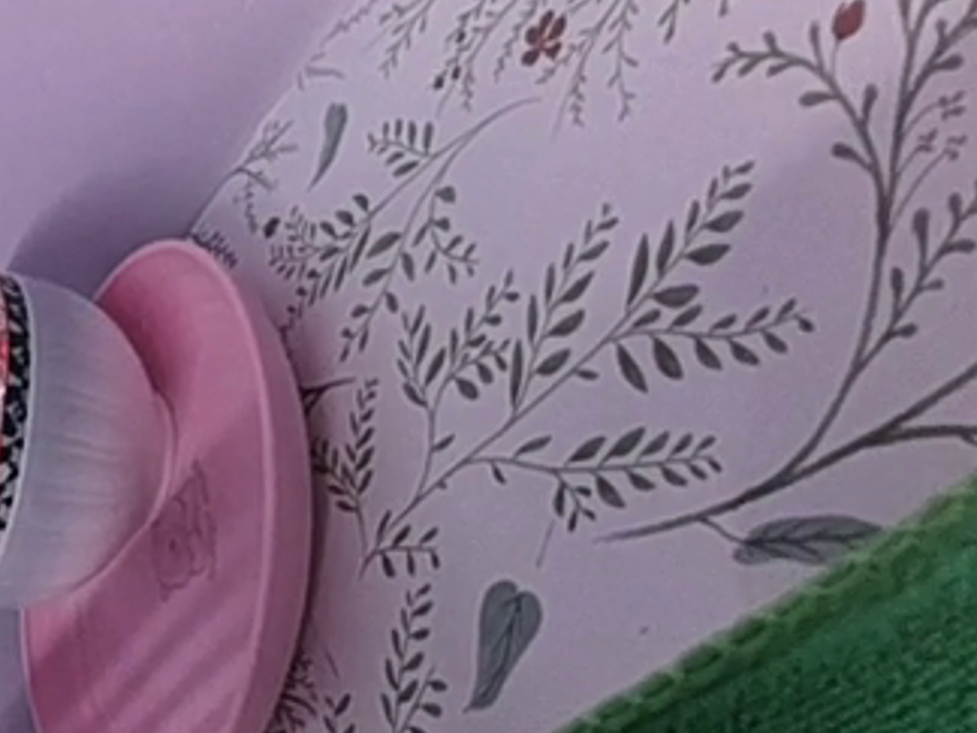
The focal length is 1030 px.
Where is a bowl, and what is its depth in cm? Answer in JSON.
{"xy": [40, 429], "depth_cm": 29.5}
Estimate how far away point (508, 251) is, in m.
0.239
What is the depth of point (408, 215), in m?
0.273
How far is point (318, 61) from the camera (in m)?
0.325
